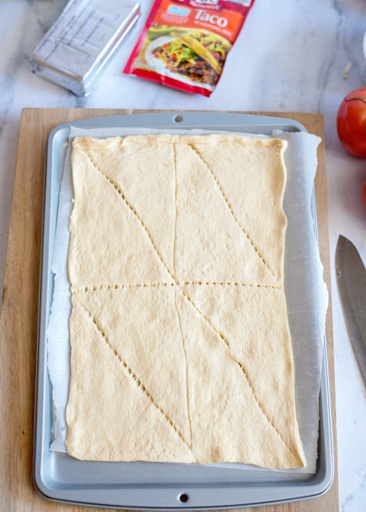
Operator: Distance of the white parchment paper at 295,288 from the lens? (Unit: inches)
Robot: Looks like 31.1 inches.
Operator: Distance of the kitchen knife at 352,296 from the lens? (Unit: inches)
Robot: Looks like 32.1 inches.
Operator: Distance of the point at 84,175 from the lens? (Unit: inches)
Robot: Looks like 32.8 inches.
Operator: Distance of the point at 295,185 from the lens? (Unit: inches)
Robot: Looks like 32.5 inches.
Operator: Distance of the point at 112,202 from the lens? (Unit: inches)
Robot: Looks like 32.3 inches.
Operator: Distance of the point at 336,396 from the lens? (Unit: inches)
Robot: Looks like 31.1 inches.
